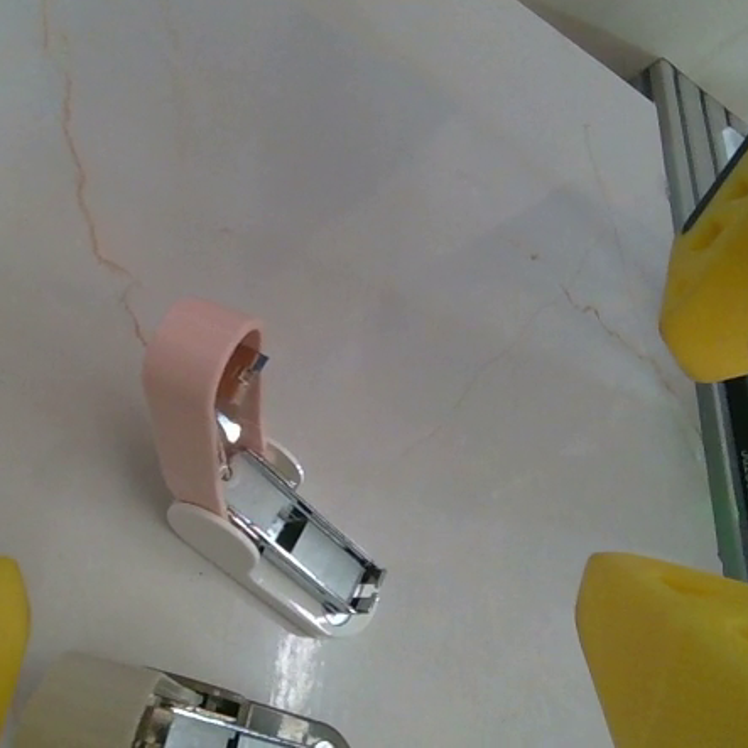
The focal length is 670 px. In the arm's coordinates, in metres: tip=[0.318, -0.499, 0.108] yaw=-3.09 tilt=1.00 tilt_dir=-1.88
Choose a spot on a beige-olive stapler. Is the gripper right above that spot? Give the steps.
Beige-olive stapler: at (174, 706)
Spot straight below the gripper: (133, 623)
Gap right in the image ≈ 0.004 m
Gap up in the image ≈ -0.017 m
Image right, in the arm's axes = (cos(yaw), sin(yaw)) = (cos(-3.09), sin(-3.09)) = (-0.999, -0.052)
Image up, in the arm's axes = (-sin(yaw), cos(yaw)) = (0.052, -0.999)
Move = gap right · image right + gap up · image up = 0.004 · (-0.999, -0.052) + (-0.017) · (0.052, -0.999) = (-0.005, 0.017) m
Target = tip + move = (0.318, -0.499) + (-0.005, 0.017) = (0.313, -0.482) m
Length of the move = √((-0.005)² + 0.017²) = 0.018 m
Lined up (within 0.02 m)? 0.018 < 0.02, so yes
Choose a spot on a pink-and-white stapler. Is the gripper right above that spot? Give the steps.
Pink-and-white stapler: at (242, 478)
Spot straight below the gripper: (133, 623)
Gap right in the image ≈ 0.018 m
Gap up in the image ≈ 0.032 m
Image right, in the arm's axes = (cos(yaw), sin(yaw)) = (cos(-3.09), sin(-3.09)) = (-0.999, -0.052)
Image up, in the arm's axes = (-sin(yaw), cos(yaw)) = (0.052, -0.999)
Move = gap right · image right + gap up · image up = 0.018 · (-0.999, -0.052) + 0.032 · (0.052, -0.999) = (-0.016, -0.033) m
Target = tip + move = (0.318, -0.499) + (-0.016, -0.033) = (0.302, -0.532) m
Length of the move = √((-0.016)² + (-0.033)²) = 0.037 m
Lined up (within 0.02 m)? 0.037 ≥ 0.02, so no
